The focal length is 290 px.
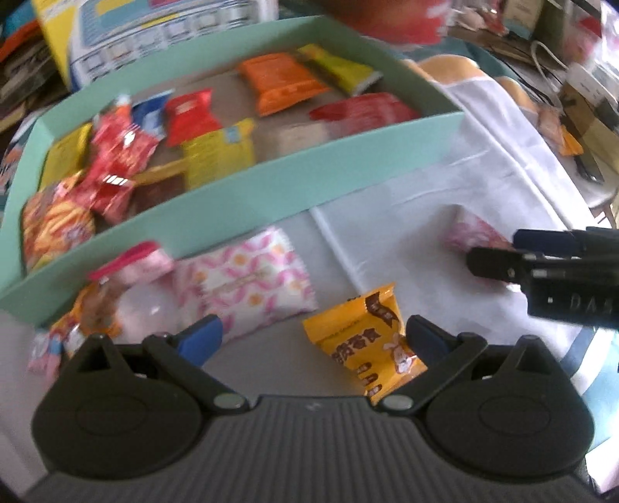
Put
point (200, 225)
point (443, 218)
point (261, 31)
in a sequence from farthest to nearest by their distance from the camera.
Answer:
point (261, 31) → point (443, 218) → point (200, 225)

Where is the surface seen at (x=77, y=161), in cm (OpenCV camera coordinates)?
(-22.9, -8.4, 20.1)

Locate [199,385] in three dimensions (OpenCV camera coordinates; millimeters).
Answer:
(-30, 36, 66)

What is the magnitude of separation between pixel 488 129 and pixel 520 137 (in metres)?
0.06

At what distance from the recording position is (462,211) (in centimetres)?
21.1

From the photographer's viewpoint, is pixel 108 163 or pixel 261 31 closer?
pixel 108 163

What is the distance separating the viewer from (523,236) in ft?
0.57

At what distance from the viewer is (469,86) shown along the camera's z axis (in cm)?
30.8

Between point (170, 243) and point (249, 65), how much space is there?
22.5 centimetres

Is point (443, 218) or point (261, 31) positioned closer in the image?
point (443, 218)

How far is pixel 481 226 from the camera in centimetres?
19.9

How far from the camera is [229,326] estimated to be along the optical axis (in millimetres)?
161

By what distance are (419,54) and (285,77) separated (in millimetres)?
227

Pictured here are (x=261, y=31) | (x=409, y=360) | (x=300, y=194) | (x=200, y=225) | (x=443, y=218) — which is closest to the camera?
(x=409, y=360)

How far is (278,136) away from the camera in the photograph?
214 mm

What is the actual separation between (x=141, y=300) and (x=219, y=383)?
0.371 feet

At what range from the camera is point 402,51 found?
1.104 ft

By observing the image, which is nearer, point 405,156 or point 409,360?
point 409,360

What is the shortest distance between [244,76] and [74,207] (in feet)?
0.77

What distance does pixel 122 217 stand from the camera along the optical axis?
0.19m

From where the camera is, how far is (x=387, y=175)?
0.22m

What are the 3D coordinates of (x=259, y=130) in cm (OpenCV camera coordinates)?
(-4.8, -10.6, 24.3)

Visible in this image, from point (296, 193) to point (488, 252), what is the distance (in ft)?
0.41
